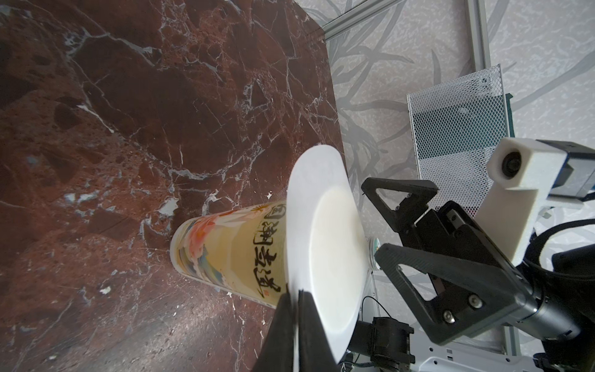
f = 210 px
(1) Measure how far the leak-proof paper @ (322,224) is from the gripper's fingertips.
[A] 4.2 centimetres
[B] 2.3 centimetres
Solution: [A] 4.2 centimetres
